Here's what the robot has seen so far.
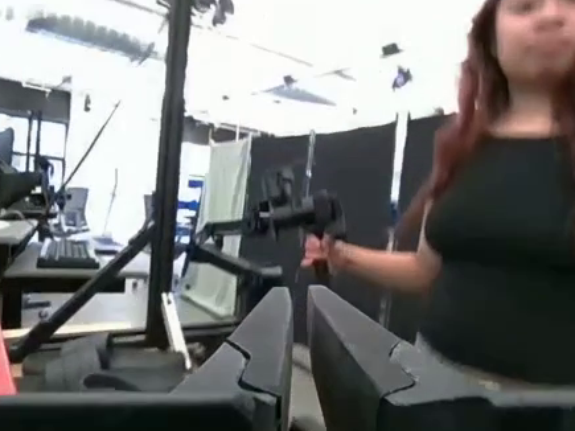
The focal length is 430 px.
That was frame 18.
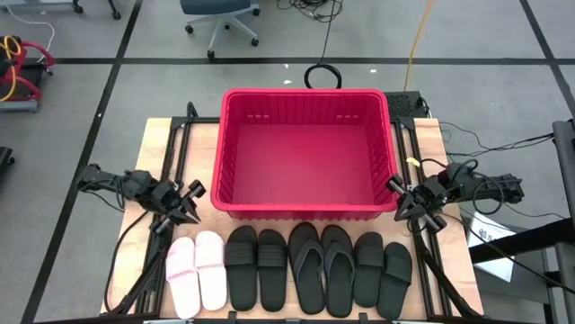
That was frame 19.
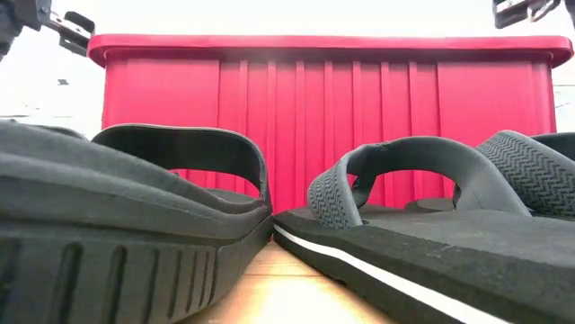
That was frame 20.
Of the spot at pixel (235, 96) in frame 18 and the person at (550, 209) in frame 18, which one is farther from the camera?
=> spot at pixel (235, 96) in frame 18
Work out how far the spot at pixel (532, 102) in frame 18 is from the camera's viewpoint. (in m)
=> 0.77
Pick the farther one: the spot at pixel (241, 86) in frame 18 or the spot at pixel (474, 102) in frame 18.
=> spot at pixel (241, 86) in frame 18
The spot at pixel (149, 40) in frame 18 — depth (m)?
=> 5.30
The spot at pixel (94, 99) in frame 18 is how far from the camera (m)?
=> 5.05
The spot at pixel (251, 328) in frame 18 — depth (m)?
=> 0.08
